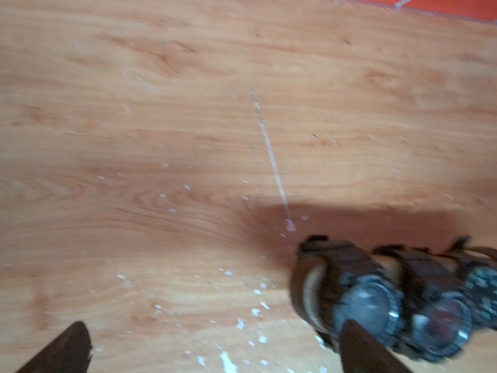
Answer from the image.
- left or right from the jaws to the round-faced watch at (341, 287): right
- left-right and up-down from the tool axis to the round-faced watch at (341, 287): right 0.082 m, down 0.035 m
